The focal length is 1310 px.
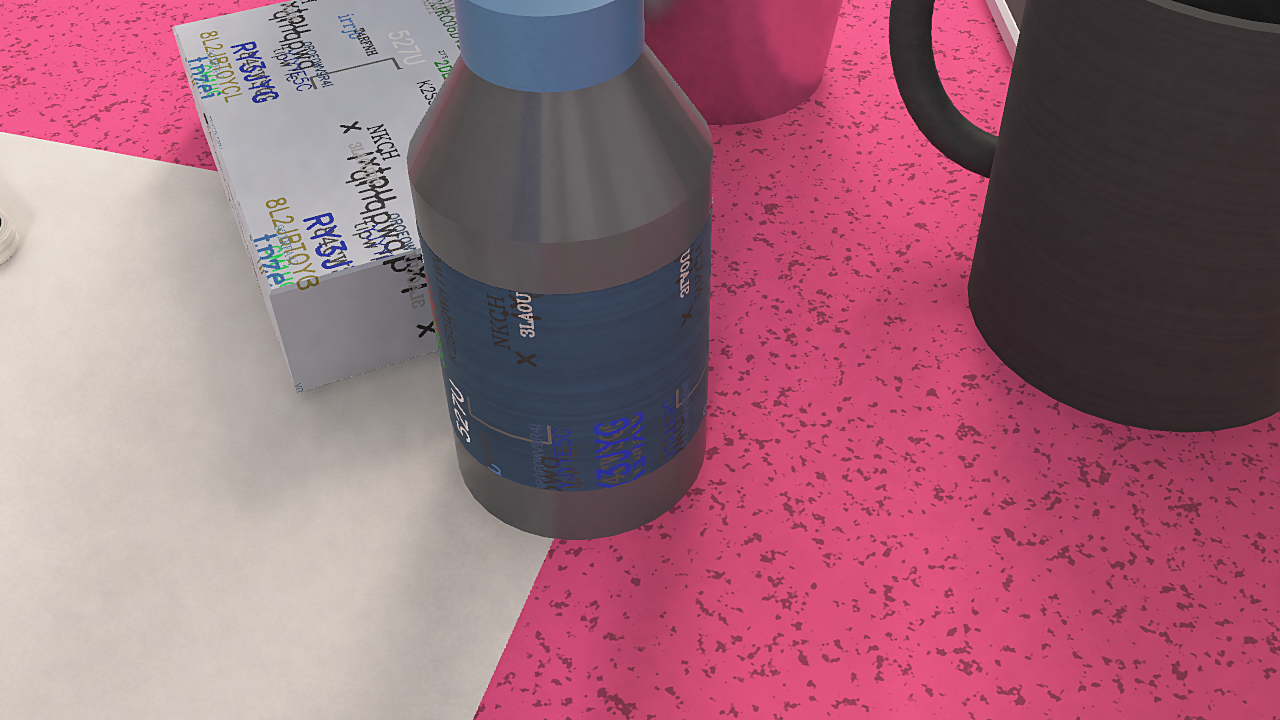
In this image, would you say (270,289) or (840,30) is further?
(840,30)

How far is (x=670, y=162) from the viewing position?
0.21 metres

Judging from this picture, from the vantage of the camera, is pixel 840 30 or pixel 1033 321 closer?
pixel 1033 321

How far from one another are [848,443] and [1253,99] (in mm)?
103

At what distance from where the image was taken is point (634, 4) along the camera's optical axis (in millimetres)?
201

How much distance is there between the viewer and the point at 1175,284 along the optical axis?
0.25m

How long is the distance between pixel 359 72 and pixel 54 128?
102 mm

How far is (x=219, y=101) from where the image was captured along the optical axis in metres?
0.32

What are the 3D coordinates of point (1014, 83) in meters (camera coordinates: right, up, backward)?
(0.077, 0.057, -0.267)

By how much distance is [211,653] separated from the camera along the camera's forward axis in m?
0.24

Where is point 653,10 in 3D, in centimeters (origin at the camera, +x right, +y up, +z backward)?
(0.4, 9.1, -34.0)

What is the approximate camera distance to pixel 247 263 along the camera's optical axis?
0.32 metres

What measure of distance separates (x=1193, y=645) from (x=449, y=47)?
0.735ft

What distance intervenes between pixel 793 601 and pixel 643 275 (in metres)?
0.07

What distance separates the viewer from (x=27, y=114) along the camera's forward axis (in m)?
0.38

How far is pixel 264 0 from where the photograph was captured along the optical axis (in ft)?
1.38

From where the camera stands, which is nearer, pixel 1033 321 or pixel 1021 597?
pixel 1021 597
